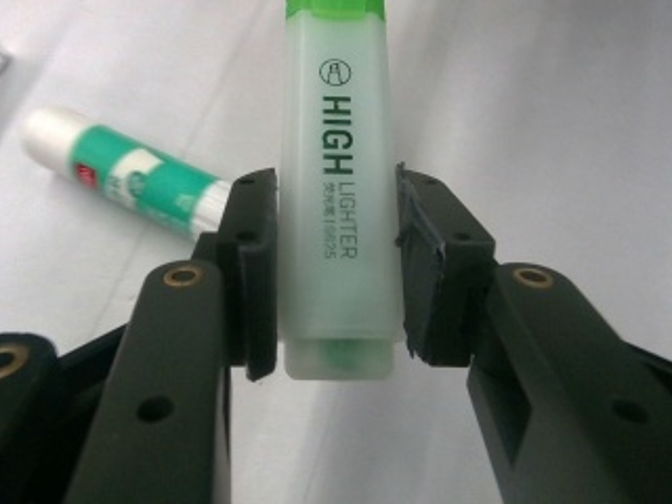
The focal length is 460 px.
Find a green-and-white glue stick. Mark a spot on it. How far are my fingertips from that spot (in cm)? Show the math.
Where the fingertips would meet: pixel (322, 232), depth ≈ 10.8 cm
Green-and-white glue stick: pixel (143, 179), depth ≈ 16.1 cm
Forward = object depth − fingertip depth = 16.1 − 10.8 = 5.3 cm
Right of the fingertips ≈ -6.1 cm
Down from the fingertips ≈ -2.1 cm
Total distance = √(forward² + right² + down²) = √(5.3² + (-6.1)² + (-2.1)²) = 8.3 cm
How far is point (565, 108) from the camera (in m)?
0.185
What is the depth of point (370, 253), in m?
0.083
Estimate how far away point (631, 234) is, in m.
0.163
